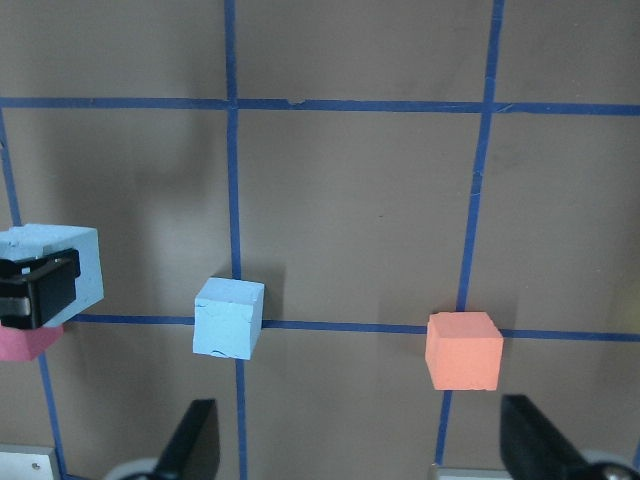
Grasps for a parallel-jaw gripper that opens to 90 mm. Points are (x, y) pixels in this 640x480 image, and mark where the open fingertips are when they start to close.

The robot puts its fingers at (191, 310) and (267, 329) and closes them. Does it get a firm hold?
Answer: Yes

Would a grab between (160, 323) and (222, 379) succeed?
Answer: No

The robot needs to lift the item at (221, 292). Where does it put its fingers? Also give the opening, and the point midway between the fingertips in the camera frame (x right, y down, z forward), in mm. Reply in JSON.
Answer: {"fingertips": [[192, 313], [266, 321]], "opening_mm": 77, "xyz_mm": [-96, 80, 481]}

